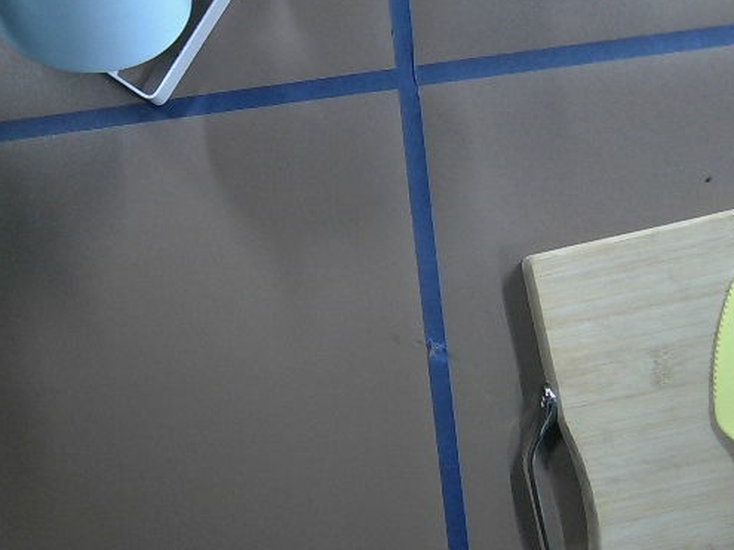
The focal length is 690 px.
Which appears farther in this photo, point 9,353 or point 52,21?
point 9,353

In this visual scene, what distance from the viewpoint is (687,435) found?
318 mm

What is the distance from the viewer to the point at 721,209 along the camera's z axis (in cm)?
33.4

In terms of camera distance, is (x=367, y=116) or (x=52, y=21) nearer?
(x=52, y=21)

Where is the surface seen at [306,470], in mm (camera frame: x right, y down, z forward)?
(-29, 95, 329)

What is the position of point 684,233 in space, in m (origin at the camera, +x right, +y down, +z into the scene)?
(0.143, -0.018, 0.320)

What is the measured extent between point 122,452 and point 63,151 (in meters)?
0.150

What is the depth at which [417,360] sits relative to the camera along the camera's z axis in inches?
13.07

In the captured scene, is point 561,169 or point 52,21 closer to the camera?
point 52,21

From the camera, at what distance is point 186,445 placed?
1.078 ft

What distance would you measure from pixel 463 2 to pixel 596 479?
0.761 ft

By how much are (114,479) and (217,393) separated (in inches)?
2.60

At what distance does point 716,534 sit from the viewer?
0.317 metres

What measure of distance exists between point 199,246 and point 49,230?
74 millimetres

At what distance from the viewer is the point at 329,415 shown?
330mm

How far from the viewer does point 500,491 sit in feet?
1.086

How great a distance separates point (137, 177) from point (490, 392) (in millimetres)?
200

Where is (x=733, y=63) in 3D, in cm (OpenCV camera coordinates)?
(17.1, -9.9, 33.6)

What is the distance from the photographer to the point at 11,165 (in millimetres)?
331

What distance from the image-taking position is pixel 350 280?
0.332 m

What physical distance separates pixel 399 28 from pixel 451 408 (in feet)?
0.602
